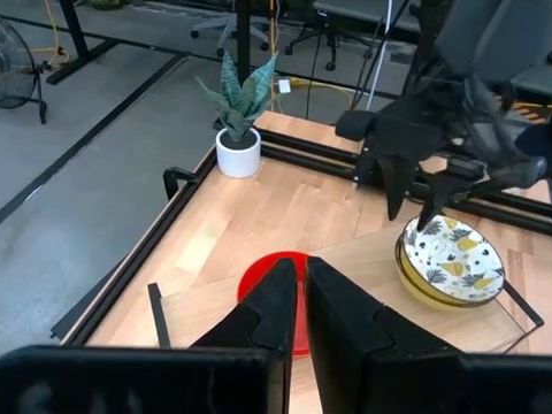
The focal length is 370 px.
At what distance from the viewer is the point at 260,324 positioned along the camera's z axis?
65 mm

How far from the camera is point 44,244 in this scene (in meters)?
1.66

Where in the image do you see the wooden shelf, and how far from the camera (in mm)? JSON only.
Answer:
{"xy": [362, 259], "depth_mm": 531}

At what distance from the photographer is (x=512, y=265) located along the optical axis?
0.71 metres

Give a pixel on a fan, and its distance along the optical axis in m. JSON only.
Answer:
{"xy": [0, 58], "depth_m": 2.301}

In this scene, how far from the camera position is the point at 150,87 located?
8.725 feet

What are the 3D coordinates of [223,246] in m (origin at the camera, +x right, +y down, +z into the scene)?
(-0.099, 0.074, 0.690)

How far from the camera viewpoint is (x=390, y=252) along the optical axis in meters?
0.54

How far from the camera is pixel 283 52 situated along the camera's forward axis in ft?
11.25

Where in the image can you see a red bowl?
[259, 276]

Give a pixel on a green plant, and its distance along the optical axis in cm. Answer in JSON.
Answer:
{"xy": [238, 127], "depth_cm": 78.5}

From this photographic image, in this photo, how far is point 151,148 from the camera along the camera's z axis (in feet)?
7.22

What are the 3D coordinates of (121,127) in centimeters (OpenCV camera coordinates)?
(-99.3, -51.2, 232.9)

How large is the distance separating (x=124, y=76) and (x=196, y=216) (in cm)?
245.4

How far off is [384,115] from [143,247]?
1.605 feet

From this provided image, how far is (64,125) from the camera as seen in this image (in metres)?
2.30

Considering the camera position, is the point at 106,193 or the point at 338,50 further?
the point at 338,50

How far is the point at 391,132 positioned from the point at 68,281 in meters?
1.60

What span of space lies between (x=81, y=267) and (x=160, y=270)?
116.5 cm

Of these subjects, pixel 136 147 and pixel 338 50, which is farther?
pixel 338 50

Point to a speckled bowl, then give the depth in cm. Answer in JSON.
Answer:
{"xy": [451, 263], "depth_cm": 48.4}

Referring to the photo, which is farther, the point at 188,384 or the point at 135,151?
the point at 135,151
